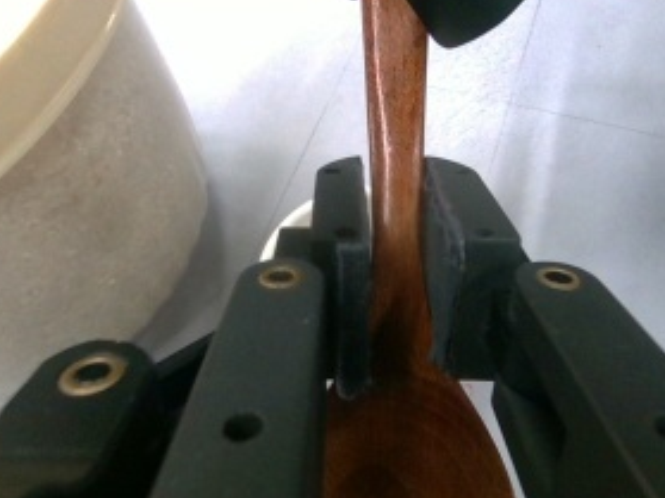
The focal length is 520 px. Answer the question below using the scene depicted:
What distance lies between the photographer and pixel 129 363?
6.5 centimetres

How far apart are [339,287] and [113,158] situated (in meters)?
0.103

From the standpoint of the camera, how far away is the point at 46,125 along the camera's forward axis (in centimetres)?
11.5

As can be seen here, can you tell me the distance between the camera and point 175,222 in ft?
0.655

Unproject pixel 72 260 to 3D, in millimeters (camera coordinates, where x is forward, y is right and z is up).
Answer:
(158, -78, -4)

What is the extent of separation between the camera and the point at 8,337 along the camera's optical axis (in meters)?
0.159

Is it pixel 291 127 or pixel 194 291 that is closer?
pixel 194 291

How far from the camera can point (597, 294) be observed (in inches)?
2.89

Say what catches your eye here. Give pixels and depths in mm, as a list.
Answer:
- wooden spoon [396,144]: 93 mm

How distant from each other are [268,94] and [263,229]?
3.40 inches

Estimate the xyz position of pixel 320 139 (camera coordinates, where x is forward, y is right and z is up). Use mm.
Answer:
(269, -6, 57)

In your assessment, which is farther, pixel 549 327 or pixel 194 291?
pixel 194 291

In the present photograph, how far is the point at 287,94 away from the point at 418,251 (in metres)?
0.210

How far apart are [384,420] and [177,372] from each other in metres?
0.042

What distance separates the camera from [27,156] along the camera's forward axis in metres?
0.126

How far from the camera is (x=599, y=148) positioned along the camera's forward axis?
0.245 metres

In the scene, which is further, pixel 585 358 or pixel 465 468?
pixel 465 468

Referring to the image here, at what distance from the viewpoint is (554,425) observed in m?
0.072
